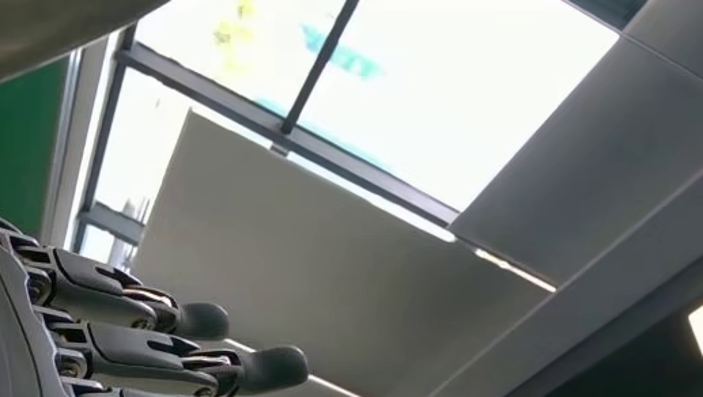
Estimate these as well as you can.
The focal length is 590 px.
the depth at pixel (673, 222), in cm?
297cm
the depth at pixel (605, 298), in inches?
128in
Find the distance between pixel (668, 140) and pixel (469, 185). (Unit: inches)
36in
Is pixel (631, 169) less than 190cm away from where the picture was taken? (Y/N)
N
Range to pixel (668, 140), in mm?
2858mm
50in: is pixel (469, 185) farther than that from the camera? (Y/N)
Y
